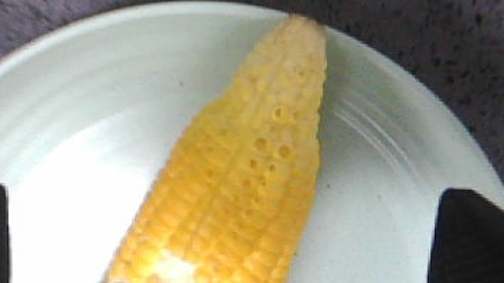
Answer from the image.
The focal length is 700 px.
vertical distance from gripper axis to the cob @ <215, 256> (gripper frame)? In meters, please. Leave out the unit. Use signs: + is down.
+0.028
Compute the distance along the gripper's forward axis from the finger tips to the cob @ <215, 256>. In meters, please. Leave out the unit.
0.036
From the jaws, how far left or right is the cob @ <215, 256>? In meters, please. Leave out the unit. Positive means left.
+0.001
